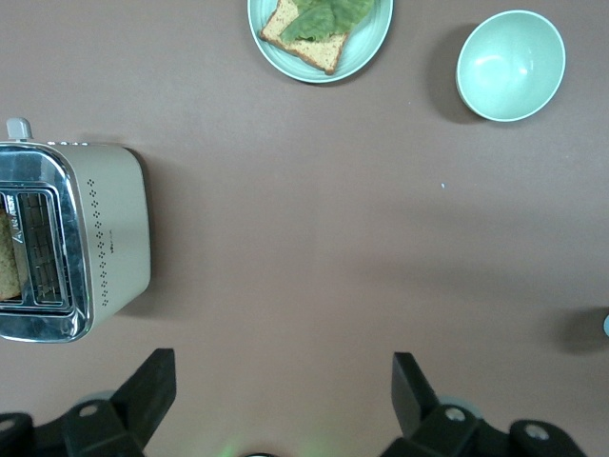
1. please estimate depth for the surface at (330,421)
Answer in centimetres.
Around 66.8 centimetres
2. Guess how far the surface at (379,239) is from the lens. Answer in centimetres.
Around 59.0 centimetres
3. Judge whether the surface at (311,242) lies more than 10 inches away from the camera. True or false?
True
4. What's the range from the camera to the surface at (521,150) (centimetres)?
Around 54.6 centimetres
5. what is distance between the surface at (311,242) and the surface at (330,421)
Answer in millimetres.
Around 337 millimetres
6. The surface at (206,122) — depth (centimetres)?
Around 56.8 centimetres
